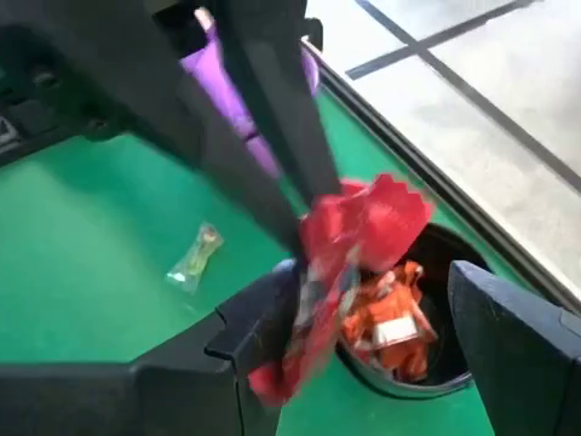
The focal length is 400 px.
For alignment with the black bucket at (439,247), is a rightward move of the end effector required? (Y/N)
Y
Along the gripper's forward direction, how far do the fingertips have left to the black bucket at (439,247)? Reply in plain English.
Counting only the direction the gripper points, the black bucket at (439,247) is ahead of the jaw tips by 24.0 centimetres.
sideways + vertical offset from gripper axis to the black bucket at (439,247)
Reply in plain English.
To line the gripper up with the black bucket at (439,247) in its own frame, it should move 7.6 centimetres to the right and 10.2 centimetres down.
